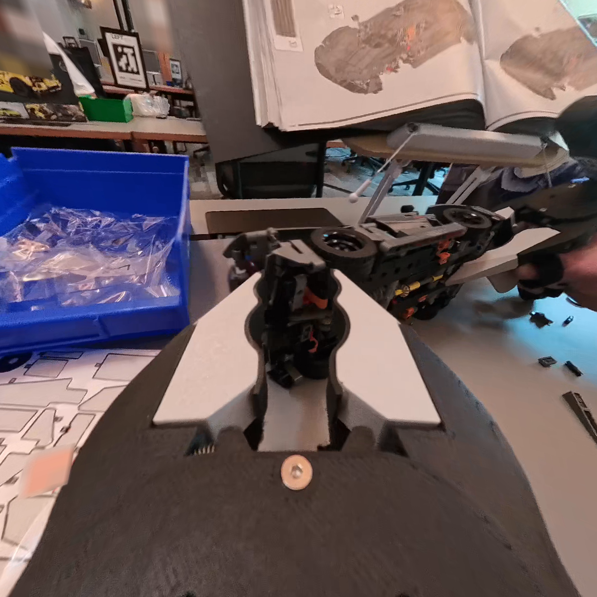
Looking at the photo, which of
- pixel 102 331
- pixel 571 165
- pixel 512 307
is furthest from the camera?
pixel 571 165

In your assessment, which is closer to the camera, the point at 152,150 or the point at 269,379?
the point at 269,379

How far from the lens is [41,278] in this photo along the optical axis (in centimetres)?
24.9

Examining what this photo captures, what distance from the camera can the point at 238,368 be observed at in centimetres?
7.6

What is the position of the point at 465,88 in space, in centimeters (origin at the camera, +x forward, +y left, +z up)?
(24.4, -16.3, 20.4)

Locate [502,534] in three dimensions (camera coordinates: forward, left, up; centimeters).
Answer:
(4.4, -3.6, -4.2)

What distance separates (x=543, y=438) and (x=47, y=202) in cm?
63.1

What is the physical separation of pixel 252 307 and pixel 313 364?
0.406ft

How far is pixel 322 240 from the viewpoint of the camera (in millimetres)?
167

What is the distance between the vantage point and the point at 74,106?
1252 millimetres

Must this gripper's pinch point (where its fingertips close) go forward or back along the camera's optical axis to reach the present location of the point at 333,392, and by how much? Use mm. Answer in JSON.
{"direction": "back", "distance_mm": 80}

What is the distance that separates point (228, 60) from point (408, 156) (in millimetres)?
209

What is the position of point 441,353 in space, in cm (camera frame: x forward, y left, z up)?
(26.3, -15.0, -5.8)

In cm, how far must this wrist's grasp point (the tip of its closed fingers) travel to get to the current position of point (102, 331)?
16.6

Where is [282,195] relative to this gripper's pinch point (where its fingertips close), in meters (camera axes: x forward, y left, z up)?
(1.161, 0.082, 0.525)

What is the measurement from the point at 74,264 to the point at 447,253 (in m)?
0.392

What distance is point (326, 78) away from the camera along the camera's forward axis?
0.241 m

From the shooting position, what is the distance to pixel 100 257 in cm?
30.2

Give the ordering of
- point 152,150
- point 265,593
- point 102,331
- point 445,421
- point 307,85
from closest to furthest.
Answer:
point 265,593 → point 445,421 → point 102,331 → point 307,85 → point 152,150

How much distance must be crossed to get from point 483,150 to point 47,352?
49.1 cm

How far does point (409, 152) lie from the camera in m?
0.276

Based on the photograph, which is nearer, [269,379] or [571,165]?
[269,379]

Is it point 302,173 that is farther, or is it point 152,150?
point 152,150

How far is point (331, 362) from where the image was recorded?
79 mm

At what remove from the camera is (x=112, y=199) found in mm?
382

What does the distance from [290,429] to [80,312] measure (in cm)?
18.2

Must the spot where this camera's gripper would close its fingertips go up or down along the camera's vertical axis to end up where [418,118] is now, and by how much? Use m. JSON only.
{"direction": "up", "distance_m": 0.165}
